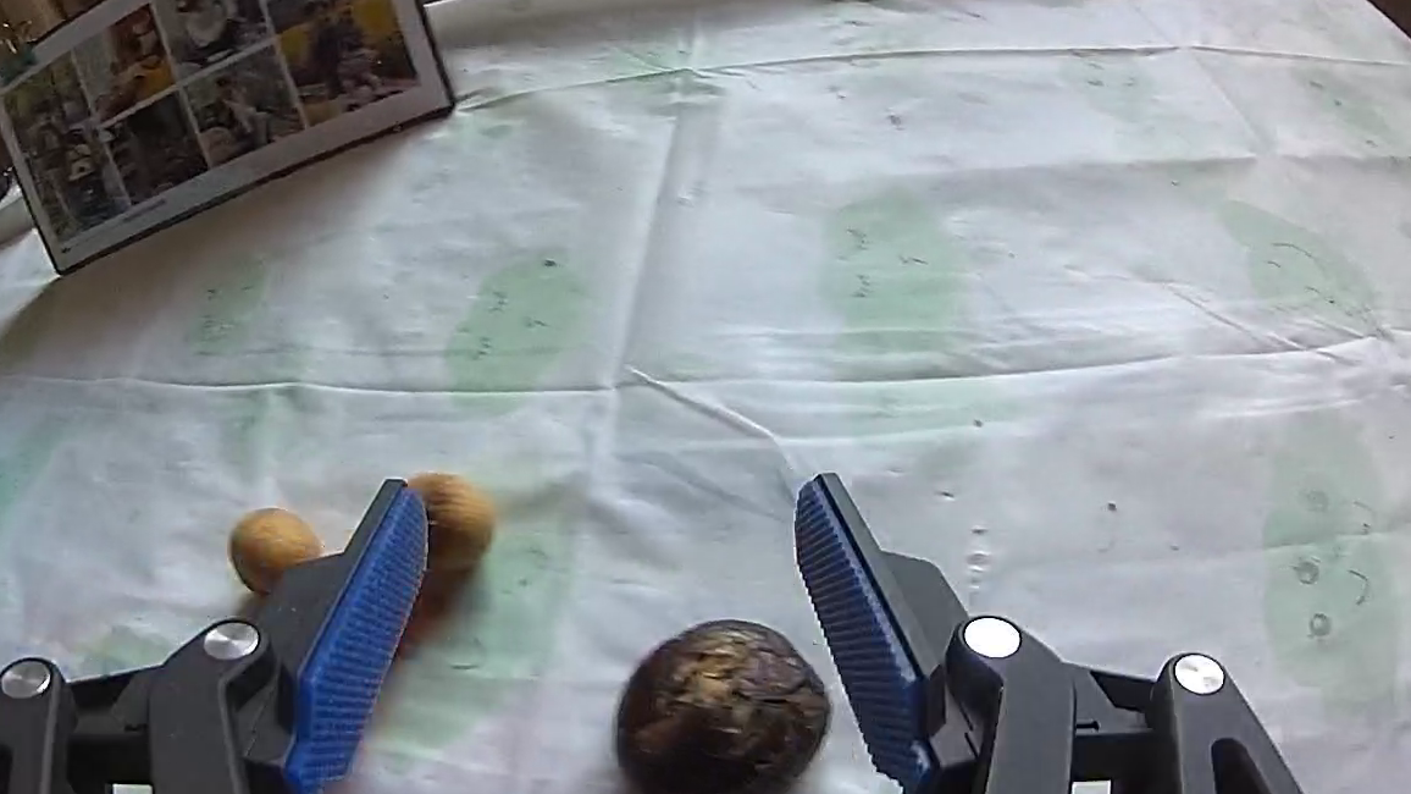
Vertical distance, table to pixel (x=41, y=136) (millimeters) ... 82
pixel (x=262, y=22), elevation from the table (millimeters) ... 79
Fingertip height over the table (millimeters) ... 51
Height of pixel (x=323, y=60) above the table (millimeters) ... 47
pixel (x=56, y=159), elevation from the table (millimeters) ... 65
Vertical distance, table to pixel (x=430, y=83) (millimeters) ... 15
